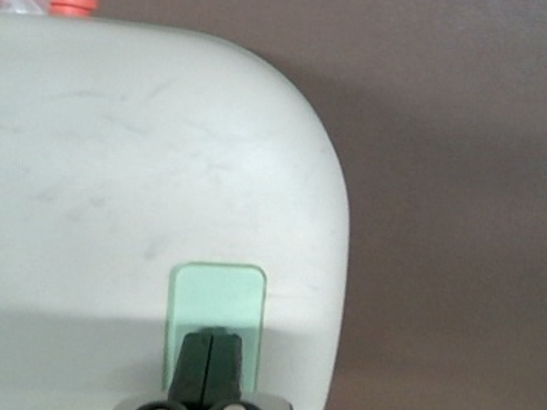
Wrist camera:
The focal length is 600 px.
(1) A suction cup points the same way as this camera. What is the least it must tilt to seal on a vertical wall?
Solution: ~73 deg.
